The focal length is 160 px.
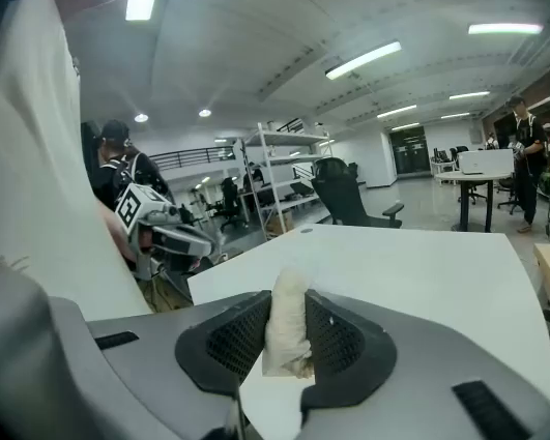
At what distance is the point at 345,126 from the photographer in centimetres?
462.2

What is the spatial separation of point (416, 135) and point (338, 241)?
255.52 inches

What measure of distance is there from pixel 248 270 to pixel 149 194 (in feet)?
1.122

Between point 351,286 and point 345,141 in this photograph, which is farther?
point 345,141

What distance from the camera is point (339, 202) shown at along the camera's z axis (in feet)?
3.580

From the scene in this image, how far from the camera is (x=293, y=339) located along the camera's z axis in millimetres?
96

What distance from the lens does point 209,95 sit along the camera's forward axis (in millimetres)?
2279

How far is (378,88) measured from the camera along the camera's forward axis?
91.29 inches

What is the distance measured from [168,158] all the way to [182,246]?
18.466 ft

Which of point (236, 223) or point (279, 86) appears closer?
point (279, 86)

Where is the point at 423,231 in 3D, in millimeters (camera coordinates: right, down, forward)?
(467, 40, 374)

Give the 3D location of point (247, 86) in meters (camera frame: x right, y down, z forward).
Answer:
(-0.538, -2.370, 2.252)

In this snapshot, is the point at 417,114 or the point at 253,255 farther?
the point at 417,114

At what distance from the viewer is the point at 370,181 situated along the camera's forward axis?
5.161 m

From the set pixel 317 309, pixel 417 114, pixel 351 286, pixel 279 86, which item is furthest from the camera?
pixel 417 114

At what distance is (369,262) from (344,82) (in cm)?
372.3

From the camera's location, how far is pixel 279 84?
2.179m

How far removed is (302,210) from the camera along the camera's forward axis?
3.868 metres

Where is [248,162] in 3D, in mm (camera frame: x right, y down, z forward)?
(-481, -1017, 2636)

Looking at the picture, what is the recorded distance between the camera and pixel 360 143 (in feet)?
16.153

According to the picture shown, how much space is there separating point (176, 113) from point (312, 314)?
3.847m

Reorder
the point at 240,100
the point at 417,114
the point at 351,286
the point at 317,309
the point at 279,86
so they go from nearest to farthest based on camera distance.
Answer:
the point at 317,309 → the point at 351,286 → the point at 279,86 → the point at 240,100 → the point at 417,114

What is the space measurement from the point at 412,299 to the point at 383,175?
20.129 feet
